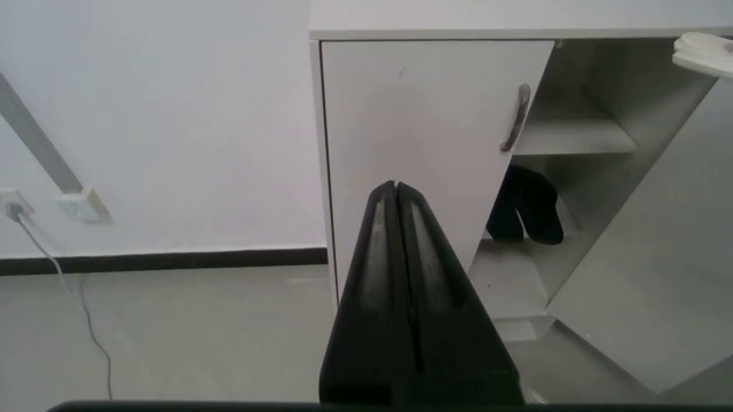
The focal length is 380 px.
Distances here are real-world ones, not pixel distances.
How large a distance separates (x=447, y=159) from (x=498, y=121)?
83mm

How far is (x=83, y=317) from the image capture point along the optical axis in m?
1.056

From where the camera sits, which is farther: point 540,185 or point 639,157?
point 540,185

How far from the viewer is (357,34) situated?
0.383 metres

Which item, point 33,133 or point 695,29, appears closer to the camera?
point 695,29

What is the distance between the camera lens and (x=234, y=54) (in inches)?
27.70

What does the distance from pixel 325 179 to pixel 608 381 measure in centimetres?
100.9

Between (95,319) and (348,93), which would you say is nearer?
(348,93)

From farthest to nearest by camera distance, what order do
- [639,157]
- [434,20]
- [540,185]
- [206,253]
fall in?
[206,253], [540,185], [639,157], [434,20]

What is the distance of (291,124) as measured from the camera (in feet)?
2.689

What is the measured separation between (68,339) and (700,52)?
139.7cm

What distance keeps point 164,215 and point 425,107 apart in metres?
0.826

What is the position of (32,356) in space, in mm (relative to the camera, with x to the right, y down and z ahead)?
(-875, 386, 987)

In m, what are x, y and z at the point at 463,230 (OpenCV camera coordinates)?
(0.173, 0.035, 0.659)

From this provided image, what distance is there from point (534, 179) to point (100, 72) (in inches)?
36.88

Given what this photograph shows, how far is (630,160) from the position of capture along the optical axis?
2.193 feet

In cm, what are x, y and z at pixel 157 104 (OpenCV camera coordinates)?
(-42.5, -21.7, 76.8)

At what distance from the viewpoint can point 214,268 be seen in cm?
115.9

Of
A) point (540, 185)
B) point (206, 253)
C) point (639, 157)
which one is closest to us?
point (639, 157)

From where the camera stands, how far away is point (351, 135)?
18.68 inches

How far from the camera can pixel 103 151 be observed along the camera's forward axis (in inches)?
33.04

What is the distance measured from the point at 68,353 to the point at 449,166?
1.110 meters

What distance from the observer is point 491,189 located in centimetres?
58.6
